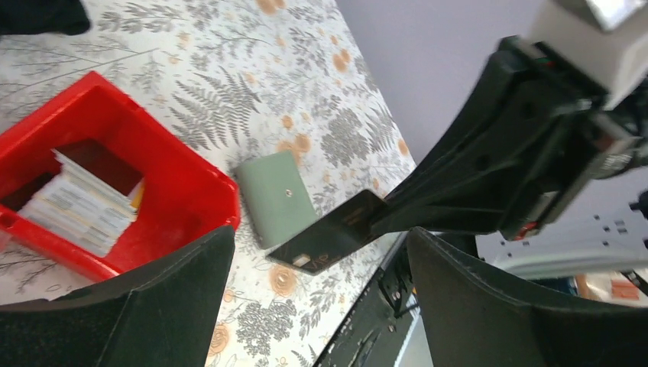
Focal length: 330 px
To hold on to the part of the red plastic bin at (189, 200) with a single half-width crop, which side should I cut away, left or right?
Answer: Right.
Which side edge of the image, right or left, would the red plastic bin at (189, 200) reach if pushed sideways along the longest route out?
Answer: Right.
